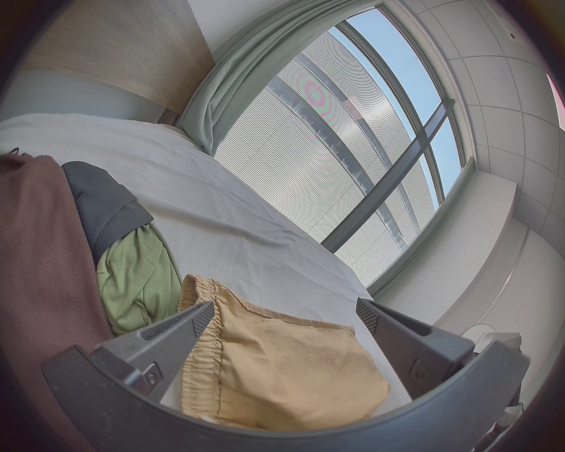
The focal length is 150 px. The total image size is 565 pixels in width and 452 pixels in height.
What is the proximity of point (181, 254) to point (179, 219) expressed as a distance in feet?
0.271

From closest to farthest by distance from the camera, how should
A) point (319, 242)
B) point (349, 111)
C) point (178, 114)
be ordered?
point (178, 114), point (349, 111), point (319, 242)

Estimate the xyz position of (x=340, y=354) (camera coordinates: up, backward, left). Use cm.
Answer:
(-25.8, -23.8, -11.9)

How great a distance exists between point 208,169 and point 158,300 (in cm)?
65.2

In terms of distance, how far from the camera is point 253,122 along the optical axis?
2.877 feet

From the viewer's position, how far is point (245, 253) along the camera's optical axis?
0.341m

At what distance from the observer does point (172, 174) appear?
0.343 meters

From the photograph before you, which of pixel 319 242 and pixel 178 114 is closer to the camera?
pixel 178 114

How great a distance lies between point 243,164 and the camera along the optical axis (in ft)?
3.257

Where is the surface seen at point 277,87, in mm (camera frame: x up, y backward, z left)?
(929, -797, 31)

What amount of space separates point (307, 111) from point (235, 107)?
0.500m

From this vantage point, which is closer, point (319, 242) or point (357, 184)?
point (357, 184)

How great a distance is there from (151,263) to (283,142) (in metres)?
1.072

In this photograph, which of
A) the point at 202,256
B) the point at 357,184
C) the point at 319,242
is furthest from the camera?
the point at 319,242

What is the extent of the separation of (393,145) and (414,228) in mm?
1059

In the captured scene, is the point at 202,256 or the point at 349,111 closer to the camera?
the point at 202,256

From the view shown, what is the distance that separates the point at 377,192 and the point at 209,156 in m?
1.428

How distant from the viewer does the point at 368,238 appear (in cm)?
143.7

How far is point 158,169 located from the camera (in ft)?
1.002

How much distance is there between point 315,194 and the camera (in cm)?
123.0

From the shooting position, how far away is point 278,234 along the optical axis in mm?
645

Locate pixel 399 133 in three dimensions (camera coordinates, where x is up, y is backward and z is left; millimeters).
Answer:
(920, -1126, -1161)

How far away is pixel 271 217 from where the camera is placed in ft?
2.580
